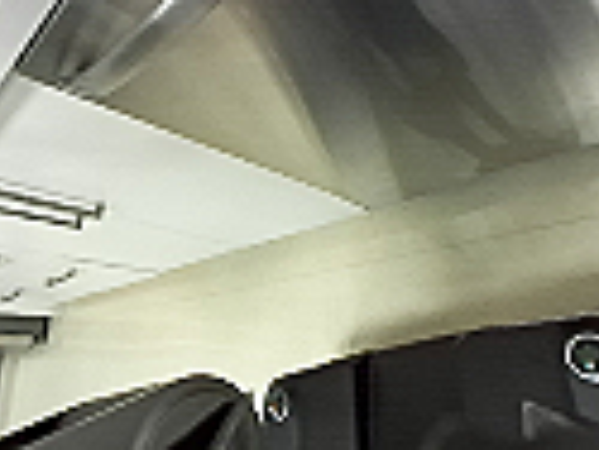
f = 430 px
Prompt: Which one is closer to the lens, the spot at (563, 203) or the spot at (59, 78), in this image?
Response: The spot at (59, 78), it seems.

Prompt: Depth to the spot at (361, 217), please. (in cm) Roughly is fine.
Response: 115 cm.

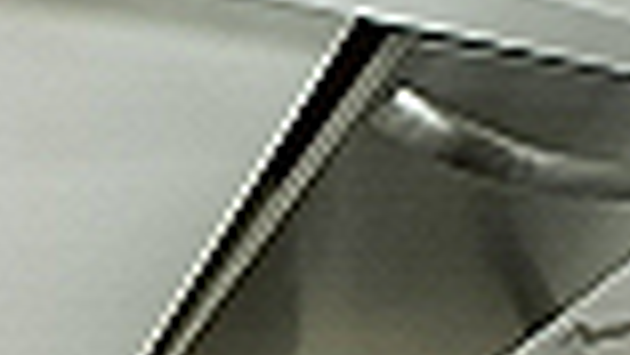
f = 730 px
Prompt: Which one is closer to the lens, the spot at (133, 310) or the spot at (246, 108), in this image?
Response: The spot at (246, 108), it seems.

Prompt: Depth to the spot at (319, 165), please. (in cm) Roughly is fine.
Response: 44 cm.

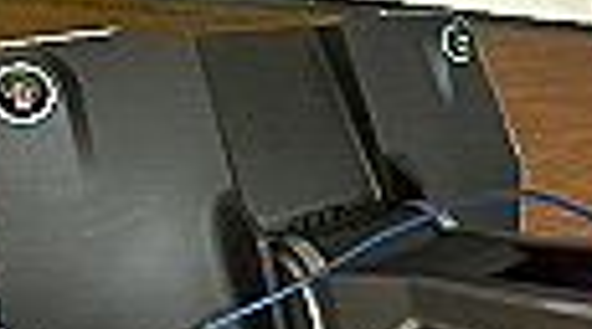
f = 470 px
Prompt: Which one is closer to the lens, the wide dark plate @ (105, 203) or the spot at (501, 131), in this image?
Response: The wide dark plate @ (105, 203), it seems.

Prompt: Depth to the spot at (496, 167), please. (in cm) Roughly is fine.
Response: 65 cm.

